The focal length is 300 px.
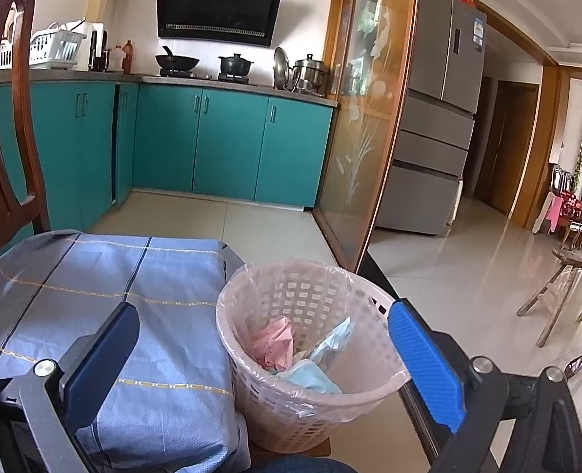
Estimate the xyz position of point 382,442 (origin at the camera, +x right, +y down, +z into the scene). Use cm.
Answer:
(25.6, 55.6, 64.2)

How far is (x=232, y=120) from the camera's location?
5.667ft

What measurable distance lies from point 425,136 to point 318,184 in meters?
0.818

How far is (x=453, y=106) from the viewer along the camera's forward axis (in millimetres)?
1729

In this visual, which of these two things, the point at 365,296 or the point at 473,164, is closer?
the point at 365,296

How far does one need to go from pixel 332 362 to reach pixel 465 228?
8.778 ft

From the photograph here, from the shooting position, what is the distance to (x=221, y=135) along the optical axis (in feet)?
5.760

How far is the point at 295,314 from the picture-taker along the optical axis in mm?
524

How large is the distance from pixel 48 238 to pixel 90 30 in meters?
1.080

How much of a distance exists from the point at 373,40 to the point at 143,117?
1.431 m

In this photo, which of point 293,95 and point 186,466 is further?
point 293,95

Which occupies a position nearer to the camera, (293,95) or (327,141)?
(293,95)

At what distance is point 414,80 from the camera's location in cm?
161.2

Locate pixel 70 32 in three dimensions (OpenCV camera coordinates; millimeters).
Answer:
(-825, -764, 702)

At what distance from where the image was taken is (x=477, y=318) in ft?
4.233

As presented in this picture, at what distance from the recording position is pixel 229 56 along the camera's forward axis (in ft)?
5.720

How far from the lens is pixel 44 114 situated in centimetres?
67.7

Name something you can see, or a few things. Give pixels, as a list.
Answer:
- white basket (250, 384)
